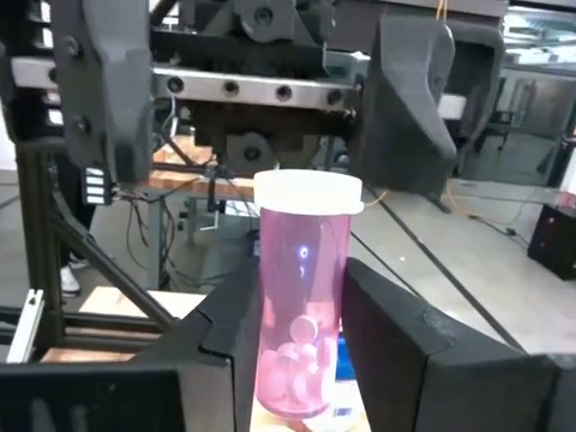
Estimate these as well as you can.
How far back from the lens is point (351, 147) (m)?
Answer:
0.153 m
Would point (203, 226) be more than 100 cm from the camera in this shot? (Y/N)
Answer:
Y
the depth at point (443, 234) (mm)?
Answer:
3731 mm
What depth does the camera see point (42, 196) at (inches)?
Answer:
20.0 in
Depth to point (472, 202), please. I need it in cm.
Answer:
469.3 cm
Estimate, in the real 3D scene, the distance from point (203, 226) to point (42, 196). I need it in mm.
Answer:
2244 mm
